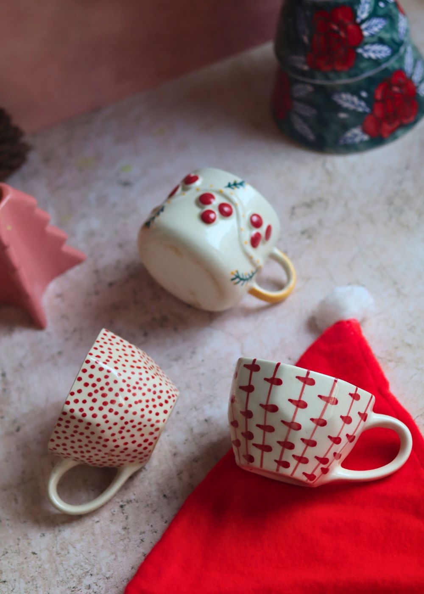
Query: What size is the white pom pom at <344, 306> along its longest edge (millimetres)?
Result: Roughly 43 millimetres at its longest.
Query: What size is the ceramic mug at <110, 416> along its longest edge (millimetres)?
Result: Roughly 111 millimetres at its longest.
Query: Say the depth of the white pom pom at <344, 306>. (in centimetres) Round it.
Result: Its depth is about 60 centimetres.
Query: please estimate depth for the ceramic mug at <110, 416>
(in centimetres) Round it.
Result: That's 53 centimetres.
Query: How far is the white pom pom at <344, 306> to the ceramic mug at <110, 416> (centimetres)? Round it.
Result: Estimated: 18 centimetres.
